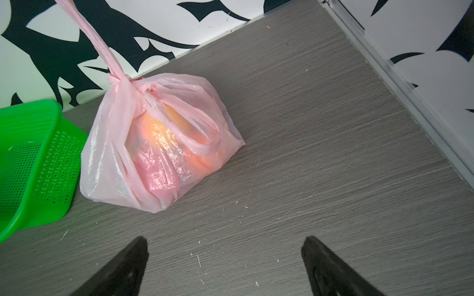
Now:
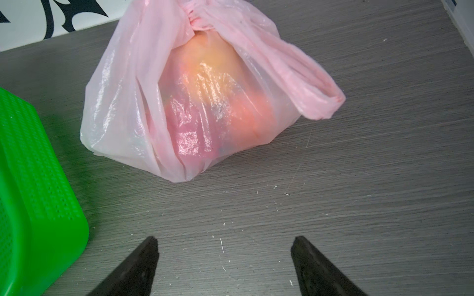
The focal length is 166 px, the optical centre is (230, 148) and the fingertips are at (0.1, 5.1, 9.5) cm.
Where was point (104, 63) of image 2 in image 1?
[92, 135]
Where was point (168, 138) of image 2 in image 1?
[139, 179]
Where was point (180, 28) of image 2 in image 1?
[137, 104]
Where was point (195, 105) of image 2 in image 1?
[156, 152]
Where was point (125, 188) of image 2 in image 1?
[120, 225]
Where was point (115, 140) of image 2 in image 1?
[104, 188]
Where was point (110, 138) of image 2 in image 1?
[101, 186]
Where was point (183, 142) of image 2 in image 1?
[152, 180]
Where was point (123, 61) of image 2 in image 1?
[105, 130]
